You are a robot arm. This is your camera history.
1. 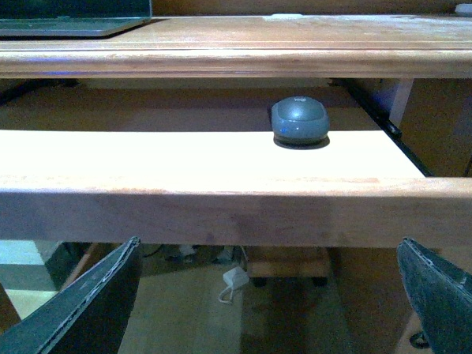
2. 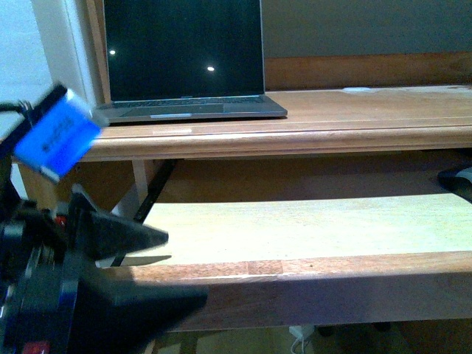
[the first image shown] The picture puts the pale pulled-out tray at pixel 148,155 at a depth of 29.3 cm.
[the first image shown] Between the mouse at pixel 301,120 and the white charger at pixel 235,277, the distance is 81.7 cm.
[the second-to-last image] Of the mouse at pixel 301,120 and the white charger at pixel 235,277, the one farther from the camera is the white charger.
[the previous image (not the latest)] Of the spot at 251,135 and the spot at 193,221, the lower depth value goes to the spot at 193,221.
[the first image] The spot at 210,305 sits 95.9 cm from the camera.
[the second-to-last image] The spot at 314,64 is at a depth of 29.1 cm.
